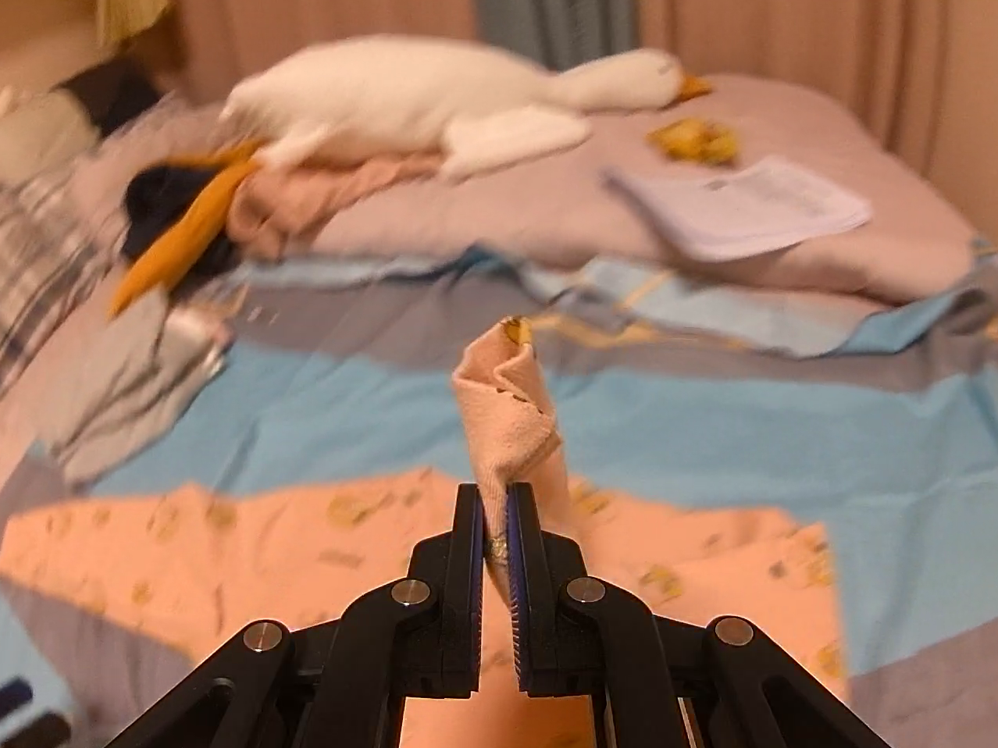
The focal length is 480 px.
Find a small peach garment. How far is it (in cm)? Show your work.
Location: (500, 390)
Edge pixels: (472, 466), (562, 445)
Span in pixels = √((562 − 472)² + (466 − 445)²) = 92 px
Real span ≈ 2.5 cm
Distance from the camera = focal length × real span ÷ span in pixels = 480 × 2.5 ÷ 92 = 13.0 cm
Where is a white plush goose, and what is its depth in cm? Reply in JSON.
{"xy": [348, 101], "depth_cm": 58.6}
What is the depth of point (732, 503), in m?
0.29
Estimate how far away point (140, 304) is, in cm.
47.2
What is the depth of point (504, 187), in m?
0.56
